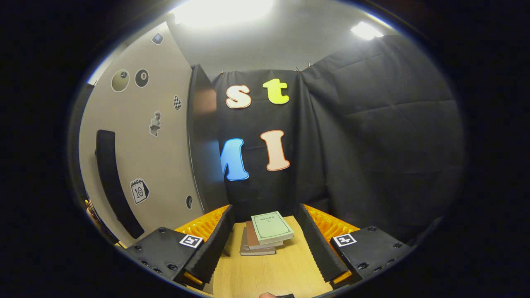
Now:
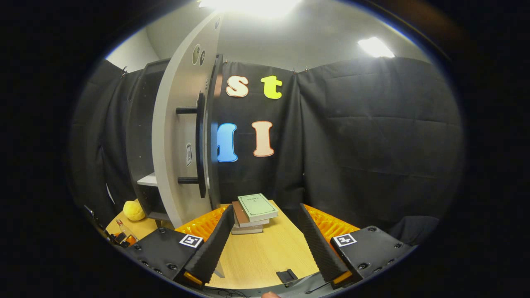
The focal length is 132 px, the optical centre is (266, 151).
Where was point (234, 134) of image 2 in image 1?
[242, 150]
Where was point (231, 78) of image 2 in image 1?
[230, 88]
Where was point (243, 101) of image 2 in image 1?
[247, 111]
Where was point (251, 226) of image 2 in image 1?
[262, 248]
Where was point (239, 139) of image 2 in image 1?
[249, 154]
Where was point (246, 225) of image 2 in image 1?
[256, 248]
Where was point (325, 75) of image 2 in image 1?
[330, 67]
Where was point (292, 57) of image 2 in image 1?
[292, 56]
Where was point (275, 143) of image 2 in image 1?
[290, 153]
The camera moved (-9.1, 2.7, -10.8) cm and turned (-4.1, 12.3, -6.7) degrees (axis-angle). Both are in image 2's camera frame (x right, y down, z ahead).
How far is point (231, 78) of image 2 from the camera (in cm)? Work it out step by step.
Same point in image 1: (230, 88)
Lens distortion: too large to triangulate
Depth ≈ 80.6 cm
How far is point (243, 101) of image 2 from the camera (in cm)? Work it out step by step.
Same point in image 1: (247, 111)
Lens distortion: too large to triangulate
Depth ≈ 85.7 cm
